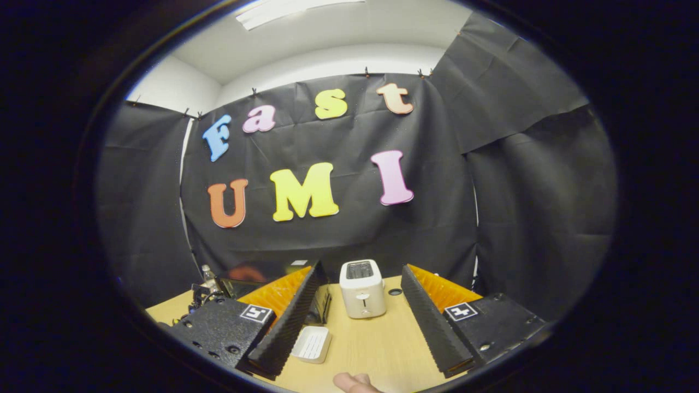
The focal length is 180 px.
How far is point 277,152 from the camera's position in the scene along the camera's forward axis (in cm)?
87.9

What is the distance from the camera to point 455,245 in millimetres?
772

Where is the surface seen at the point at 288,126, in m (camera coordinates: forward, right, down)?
(0.890, -0.367, -0.478)

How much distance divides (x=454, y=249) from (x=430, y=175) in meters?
0.460

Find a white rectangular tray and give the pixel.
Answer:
(312,343)

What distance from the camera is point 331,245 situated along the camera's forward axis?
834 mm

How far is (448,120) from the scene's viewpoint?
0.807 m

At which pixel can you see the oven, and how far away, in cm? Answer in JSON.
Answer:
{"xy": [323, 303], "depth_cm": 46.0}

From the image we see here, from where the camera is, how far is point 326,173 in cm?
87.4

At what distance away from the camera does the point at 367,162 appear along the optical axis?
0.868 meters

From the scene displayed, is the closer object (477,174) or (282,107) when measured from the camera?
(477,174)

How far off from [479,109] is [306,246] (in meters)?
1.140

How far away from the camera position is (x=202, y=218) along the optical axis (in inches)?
30.42

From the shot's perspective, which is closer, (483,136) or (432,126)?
(483,136)

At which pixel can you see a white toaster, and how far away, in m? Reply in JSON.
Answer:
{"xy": [361, 289], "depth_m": 0.427}

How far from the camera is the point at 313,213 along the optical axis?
85.1 centimetres

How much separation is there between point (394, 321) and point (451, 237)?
0.584m

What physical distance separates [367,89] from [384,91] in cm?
11.3

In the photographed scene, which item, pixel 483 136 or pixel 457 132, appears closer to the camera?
pixel 483 136

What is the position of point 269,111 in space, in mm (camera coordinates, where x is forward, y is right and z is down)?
(889, -518, -636)
